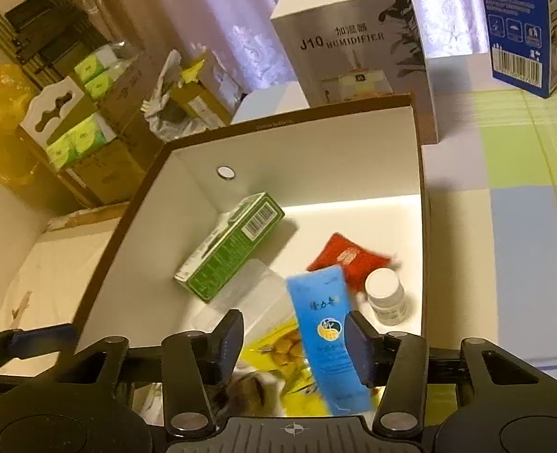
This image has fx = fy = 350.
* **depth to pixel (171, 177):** 35.1 centimeters
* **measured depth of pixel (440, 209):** 30.9 centimeters
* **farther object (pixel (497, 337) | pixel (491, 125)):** Pixel (491, 125)
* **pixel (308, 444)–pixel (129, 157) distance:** 106.9 centimeters
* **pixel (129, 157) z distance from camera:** 99.1 centimeters
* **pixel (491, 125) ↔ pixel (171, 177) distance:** 35.8 centimeters
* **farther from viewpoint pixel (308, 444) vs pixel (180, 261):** Pixel (180, 261)
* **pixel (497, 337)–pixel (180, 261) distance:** 30.2 centimeters
